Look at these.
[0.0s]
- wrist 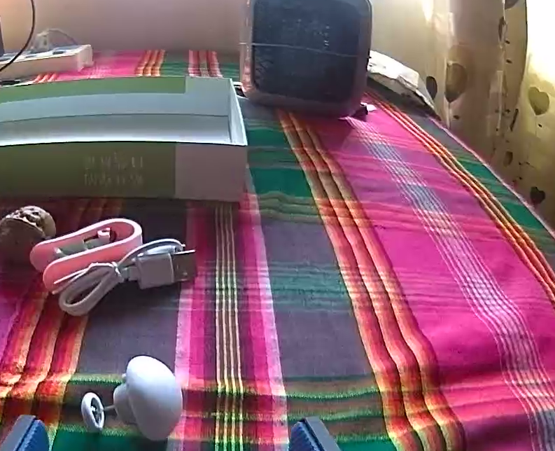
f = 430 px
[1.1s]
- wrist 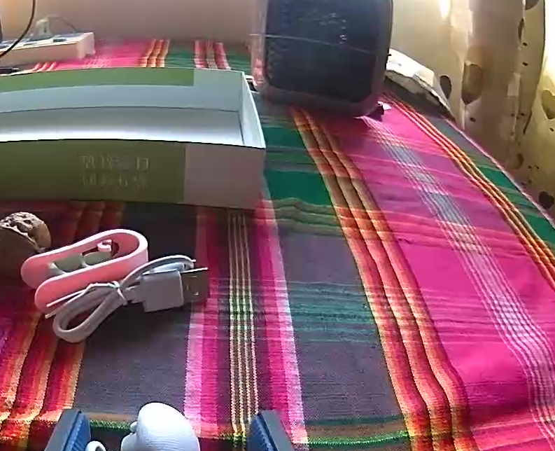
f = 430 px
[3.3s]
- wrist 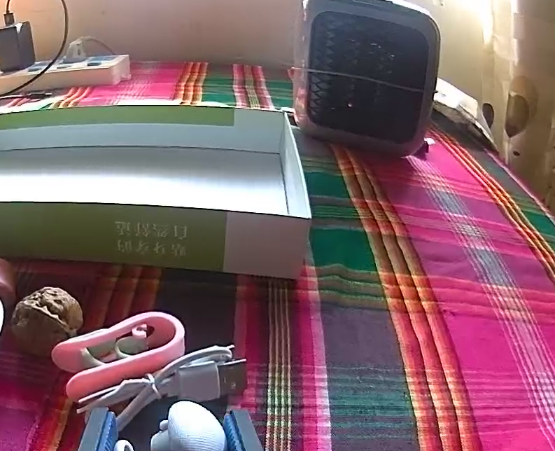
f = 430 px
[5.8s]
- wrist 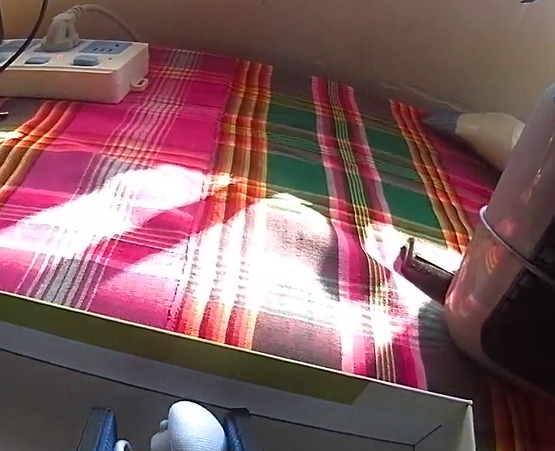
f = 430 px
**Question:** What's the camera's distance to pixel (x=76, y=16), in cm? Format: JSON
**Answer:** {"value_cm": 30}

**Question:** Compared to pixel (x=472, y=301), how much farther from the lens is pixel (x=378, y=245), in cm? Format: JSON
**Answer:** {"value_cm": 6}

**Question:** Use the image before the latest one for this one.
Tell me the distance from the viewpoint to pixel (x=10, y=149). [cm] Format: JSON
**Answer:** {"value_cm": 30}

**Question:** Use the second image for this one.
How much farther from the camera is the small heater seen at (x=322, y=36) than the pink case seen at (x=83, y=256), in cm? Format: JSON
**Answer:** {"value_cm": 18}

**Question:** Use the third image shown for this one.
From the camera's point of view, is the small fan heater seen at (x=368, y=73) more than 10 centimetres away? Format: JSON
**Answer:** {"value": true}

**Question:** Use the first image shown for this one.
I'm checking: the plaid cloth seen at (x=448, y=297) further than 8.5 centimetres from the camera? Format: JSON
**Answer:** {"value": true}

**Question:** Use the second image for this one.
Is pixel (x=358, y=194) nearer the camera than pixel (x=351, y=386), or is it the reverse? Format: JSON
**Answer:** {"value": "pixel (x=351, y=386)"}

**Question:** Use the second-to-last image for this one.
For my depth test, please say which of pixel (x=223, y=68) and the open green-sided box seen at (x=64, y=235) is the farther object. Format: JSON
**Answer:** {"value": "pixel (x=223, y=68)"}

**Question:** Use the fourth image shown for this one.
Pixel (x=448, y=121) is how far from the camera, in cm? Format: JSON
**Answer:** {"value_cm": 36}

